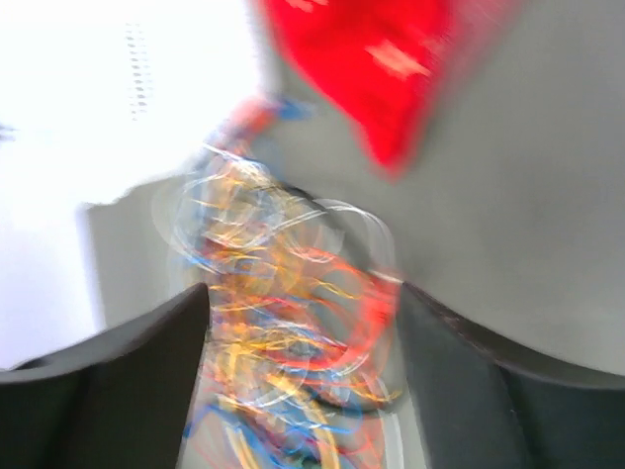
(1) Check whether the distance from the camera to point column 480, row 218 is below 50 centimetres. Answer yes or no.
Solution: yes
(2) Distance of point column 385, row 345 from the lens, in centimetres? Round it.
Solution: Depth: 29 centimetres.
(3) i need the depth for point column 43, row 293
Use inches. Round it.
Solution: Somewhere near 31 inches.
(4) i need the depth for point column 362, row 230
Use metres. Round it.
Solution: Estimated at 0.30 metres.
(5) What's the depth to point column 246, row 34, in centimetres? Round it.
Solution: 38 centimetres or so.
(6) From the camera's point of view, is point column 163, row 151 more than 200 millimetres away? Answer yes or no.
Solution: yes
